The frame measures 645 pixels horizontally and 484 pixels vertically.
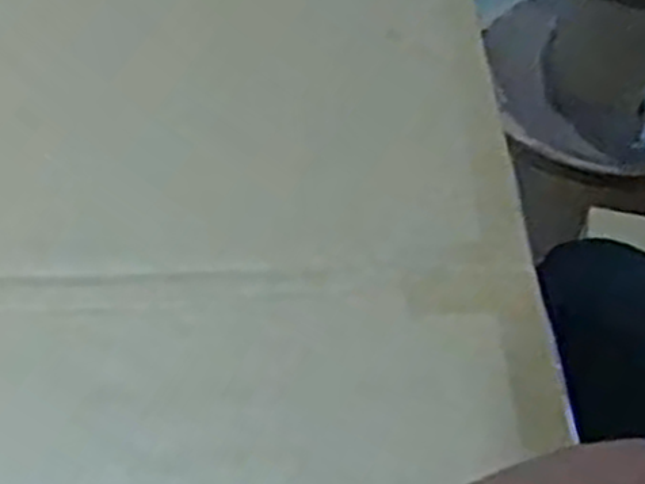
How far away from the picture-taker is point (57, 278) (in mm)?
546

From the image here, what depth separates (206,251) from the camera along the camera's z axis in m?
0.560

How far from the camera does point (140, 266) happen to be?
1.815ft

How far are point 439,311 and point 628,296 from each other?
0.670 ft

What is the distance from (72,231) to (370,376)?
17.0 centimetres

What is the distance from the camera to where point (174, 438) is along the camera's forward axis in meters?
0.499

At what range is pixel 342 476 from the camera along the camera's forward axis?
495 mm

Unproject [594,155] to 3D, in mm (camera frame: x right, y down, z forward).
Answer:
(317, -101, 1252)

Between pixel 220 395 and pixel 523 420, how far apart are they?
0.143m

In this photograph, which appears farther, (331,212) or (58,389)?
(331,212)

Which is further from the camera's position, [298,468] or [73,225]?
[73,225]

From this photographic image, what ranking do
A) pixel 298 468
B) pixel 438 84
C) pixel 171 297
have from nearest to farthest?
pixel 298 468 → pixel 171 297 → pixel 438 84

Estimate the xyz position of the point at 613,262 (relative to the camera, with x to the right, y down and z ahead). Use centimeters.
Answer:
(19.1, 1.3, 71.0)

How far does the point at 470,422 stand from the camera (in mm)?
512

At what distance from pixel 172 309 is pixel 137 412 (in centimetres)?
5.8

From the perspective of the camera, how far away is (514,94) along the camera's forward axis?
1237 millimetres

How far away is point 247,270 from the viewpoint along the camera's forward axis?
1.826ft

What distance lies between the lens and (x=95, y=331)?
0.527 m

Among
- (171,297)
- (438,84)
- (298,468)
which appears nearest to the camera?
(298,468)

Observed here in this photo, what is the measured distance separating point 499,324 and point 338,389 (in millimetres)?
87

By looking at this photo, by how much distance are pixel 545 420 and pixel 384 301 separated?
0.099 meters

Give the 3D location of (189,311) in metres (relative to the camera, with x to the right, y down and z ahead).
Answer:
(-0.066, 0.034, 0.540)

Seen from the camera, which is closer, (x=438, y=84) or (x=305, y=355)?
(x=305, y=355)
